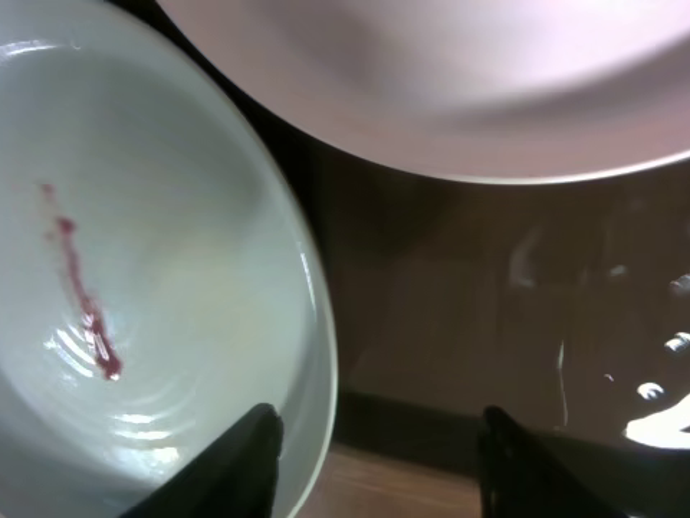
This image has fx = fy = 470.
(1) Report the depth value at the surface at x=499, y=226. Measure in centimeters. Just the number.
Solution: 12.4
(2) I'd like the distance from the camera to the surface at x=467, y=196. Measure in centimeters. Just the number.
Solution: 12.4
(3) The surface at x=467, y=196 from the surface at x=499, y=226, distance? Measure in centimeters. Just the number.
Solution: 1.2
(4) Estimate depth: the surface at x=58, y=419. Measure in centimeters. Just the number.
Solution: 19.3
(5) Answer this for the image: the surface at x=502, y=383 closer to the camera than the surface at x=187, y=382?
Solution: Yes
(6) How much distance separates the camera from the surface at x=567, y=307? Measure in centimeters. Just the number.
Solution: 12.5
